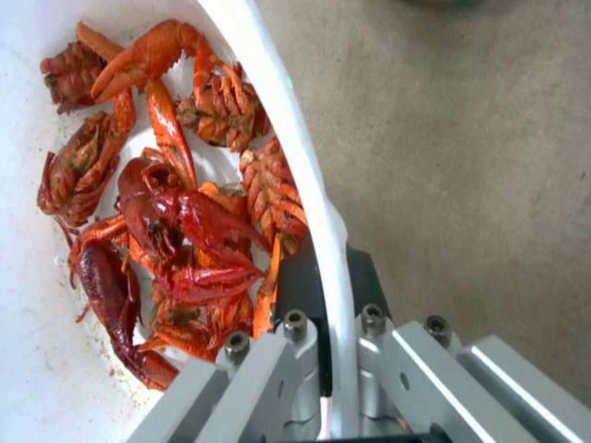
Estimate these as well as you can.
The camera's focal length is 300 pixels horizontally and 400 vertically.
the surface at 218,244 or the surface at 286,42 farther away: The surface at 286,42.
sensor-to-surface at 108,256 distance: 17.2 cm.
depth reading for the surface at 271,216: 14.3 cm.
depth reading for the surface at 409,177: 90.5 cm.
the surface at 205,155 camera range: 15.7 cm.
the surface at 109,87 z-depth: 15.2 cm.
